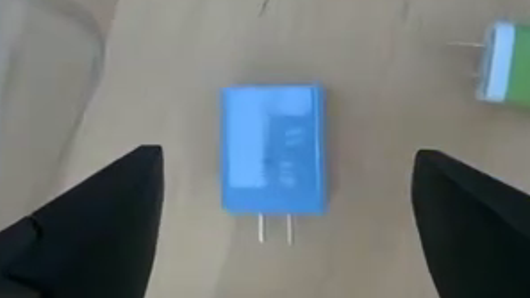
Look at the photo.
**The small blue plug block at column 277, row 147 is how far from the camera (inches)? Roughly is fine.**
~10 inches

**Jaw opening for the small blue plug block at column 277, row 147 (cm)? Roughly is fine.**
~4 centimetres

